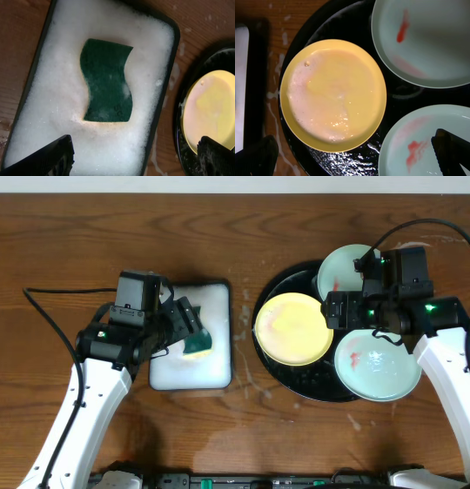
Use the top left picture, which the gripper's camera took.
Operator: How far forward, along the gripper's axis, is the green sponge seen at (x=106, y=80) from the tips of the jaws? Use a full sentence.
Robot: The fingertips would draw level with the green sponge seen at (x=106, y=80) after a forward move of 0.134 meters.
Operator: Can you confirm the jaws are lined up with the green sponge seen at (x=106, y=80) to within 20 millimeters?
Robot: No
